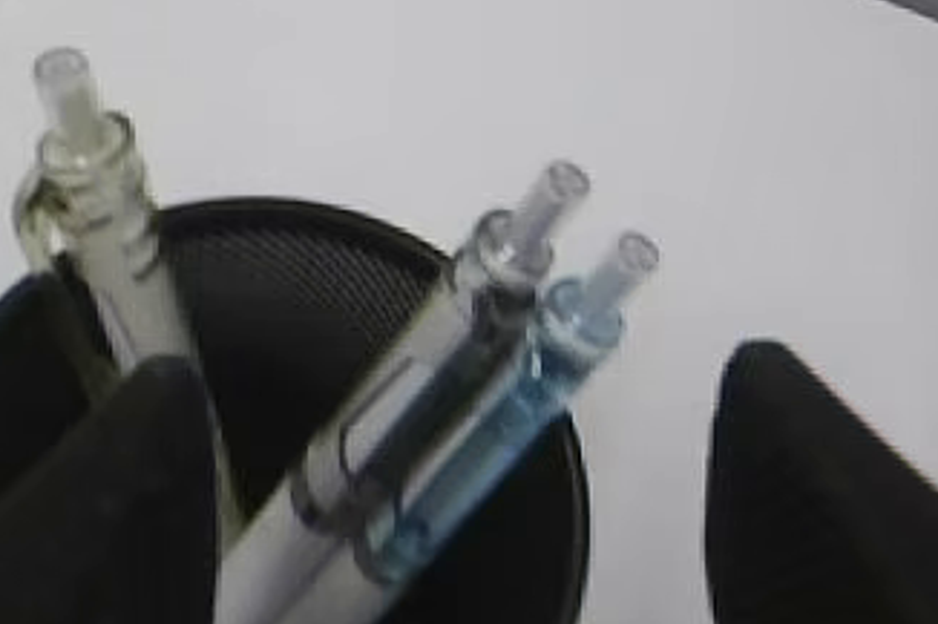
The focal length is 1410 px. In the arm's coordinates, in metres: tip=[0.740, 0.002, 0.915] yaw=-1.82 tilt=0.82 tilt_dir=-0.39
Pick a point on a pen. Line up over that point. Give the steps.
Pen: at (579, 323)
Where the gripper would land: (380, 556)
Gap right in the image ≈ 0.020 m
Gap up in the image ≈ 0.024 m
Image right, in the arm's axes = (cos(yaw), sin(yaw)) = (cos(-1.82), sin(-1.82)) = (-0.247, -0.969)
Image up, in the arm's axes = (-sin(yaw), cos(yaw)) = (0.969, -0.247)
Move = gap right × image right + gap up × image up = 0.020 × (-0.247, -0.969) + 0.024 × (0.969, -0.247) = (0.018, -0.025) m
New position = tip + move = (0.740, 0.002) + (0.018, -0.025) = (0.758, -0.023) m
Length of the move = √(0.018² + (-0.025)²) = 0.031 m
Lined up already (within 0.02 m)? 0.031 ≥ 0.02, so no
